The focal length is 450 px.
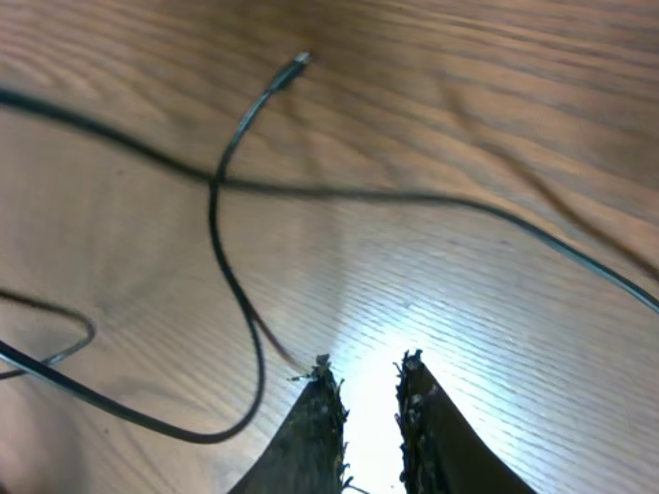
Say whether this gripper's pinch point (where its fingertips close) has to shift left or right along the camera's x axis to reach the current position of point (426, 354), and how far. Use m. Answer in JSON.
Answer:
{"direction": "right", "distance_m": 0.047}

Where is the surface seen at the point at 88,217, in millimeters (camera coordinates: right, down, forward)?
(-188, -23, 359)

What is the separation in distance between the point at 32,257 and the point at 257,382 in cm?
24.8

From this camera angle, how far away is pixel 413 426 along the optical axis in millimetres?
72

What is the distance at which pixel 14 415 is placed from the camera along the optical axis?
1.375 ft

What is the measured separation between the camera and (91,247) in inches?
14.14

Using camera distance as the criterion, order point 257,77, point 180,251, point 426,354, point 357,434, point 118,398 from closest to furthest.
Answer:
point 426,354 < point 357,434 < point 257,77 < point 180,251 < point 118,398

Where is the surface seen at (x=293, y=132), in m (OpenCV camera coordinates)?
(-0.021, -0.069, 0.269)

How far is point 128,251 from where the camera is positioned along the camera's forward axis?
0.339 metres

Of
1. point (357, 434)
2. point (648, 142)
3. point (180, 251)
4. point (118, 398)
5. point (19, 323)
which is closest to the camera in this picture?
point (648, 142)

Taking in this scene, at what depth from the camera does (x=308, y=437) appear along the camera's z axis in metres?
0.071

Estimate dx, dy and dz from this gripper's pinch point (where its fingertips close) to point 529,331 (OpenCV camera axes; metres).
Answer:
(0.092, 0.007, 0.116)

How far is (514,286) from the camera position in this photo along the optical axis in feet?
0.700

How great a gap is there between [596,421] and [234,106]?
0.877 ft

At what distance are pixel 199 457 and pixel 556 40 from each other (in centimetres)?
33.3

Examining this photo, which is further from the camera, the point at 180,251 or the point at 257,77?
the point at 180,251

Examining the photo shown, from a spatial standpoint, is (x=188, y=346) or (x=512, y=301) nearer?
(x=512, y=301)

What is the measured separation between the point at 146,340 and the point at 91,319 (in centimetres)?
6.2

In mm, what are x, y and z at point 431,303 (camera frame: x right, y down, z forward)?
(54, 30, 233)

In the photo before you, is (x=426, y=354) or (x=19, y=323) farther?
(x=19, y=323)

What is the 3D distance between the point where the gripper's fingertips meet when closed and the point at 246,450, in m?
0.231

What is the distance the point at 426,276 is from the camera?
0.234m

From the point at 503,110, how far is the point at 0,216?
0.434 meters

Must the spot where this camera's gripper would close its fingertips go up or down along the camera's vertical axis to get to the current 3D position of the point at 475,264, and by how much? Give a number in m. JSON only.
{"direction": "up", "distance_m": 0.026}

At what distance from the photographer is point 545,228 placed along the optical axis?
0.206 m

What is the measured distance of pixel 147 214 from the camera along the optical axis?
329 mm

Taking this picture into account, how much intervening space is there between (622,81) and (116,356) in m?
0.371
